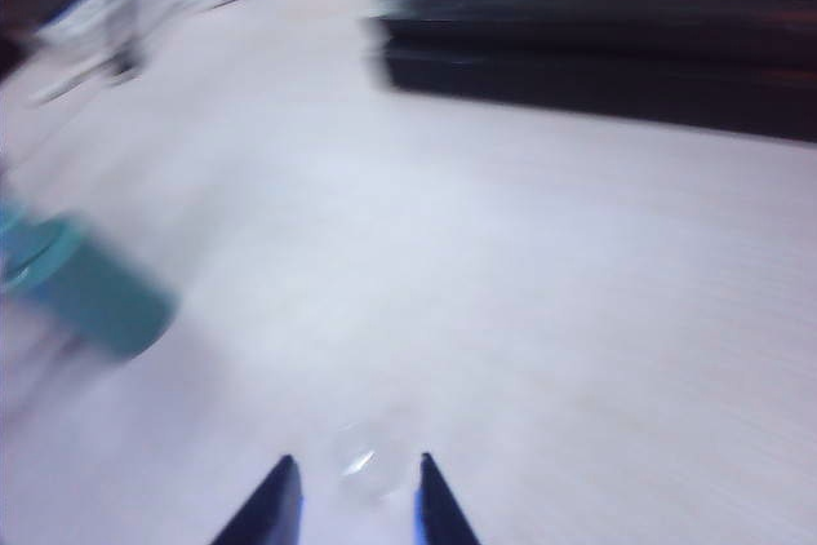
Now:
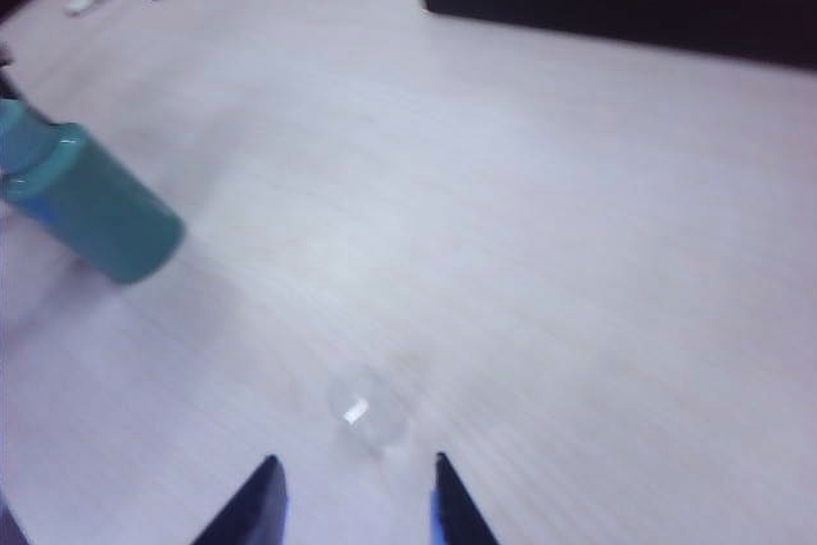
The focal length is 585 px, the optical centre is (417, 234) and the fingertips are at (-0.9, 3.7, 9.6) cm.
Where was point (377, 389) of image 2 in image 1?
[373, 439]
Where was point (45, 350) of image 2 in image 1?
[47, 427]
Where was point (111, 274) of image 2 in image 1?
[109, 351]
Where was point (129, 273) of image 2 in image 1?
[127, 348]
